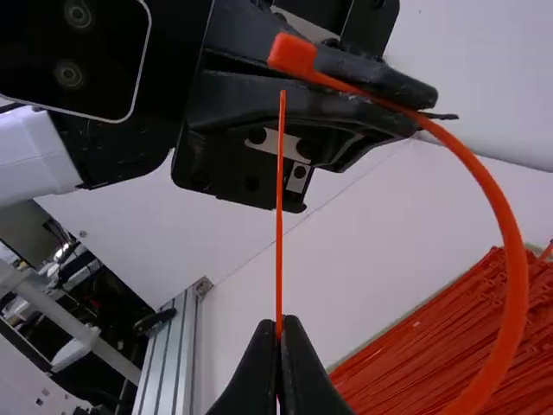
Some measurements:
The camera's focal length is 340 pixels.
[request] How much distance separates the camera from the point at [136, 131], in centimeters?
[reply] 19.5 cm
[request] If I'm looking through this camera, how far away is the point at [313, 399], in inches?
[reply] 2.2 in
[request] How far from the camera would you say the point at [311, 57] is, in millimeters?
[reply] 64 mm
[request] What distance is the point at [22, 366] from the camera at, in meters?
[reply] 0.325 m
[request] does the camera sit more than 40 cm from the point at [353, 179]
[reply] yep
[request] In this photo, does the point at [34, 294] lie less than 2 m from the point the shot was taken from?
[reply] yep
